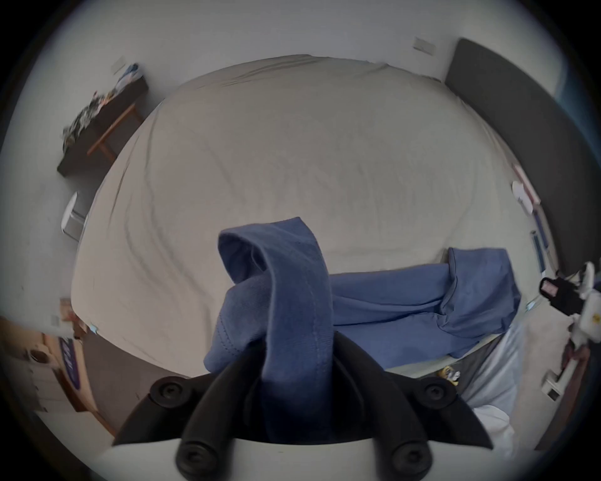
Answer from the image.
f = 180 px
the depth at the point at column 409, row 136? 37.7 cm
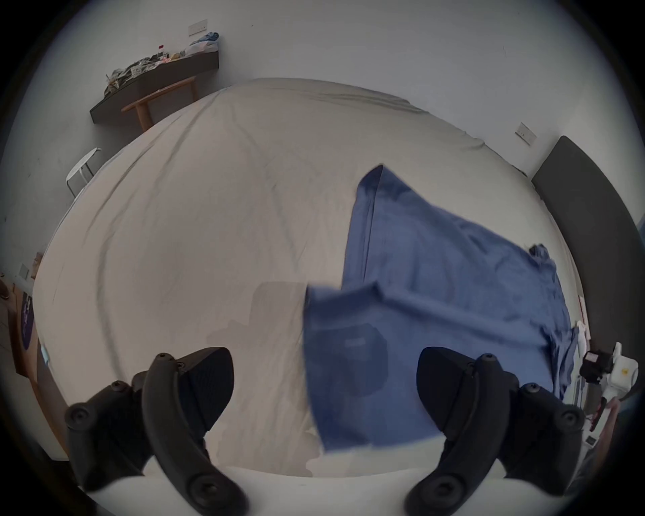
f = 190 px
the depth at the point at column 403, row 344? 17.0 cm
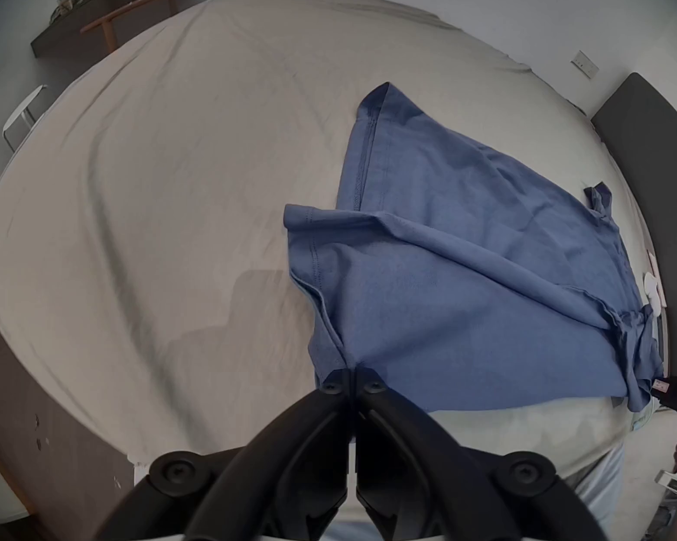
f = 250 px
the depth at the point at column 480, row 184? 25.2 cm
